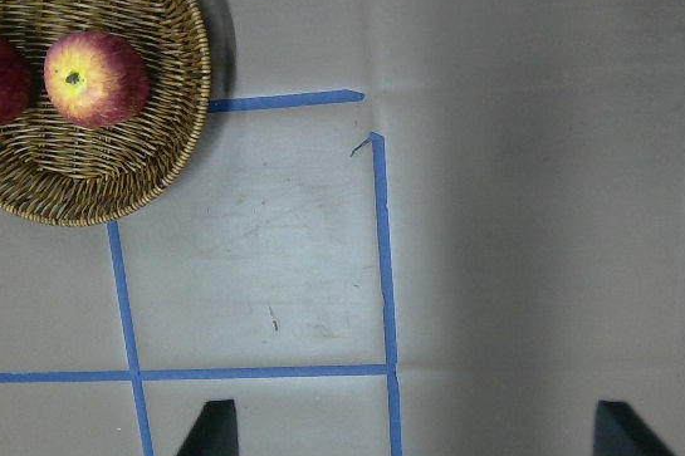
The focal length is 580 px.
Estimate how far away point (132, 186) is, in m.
0.48
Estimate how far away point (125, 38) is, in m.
0.47
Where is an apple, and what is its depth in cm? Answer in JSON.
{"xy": [96, 76], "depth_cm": 41.1}
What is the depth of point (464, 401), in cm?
51.1
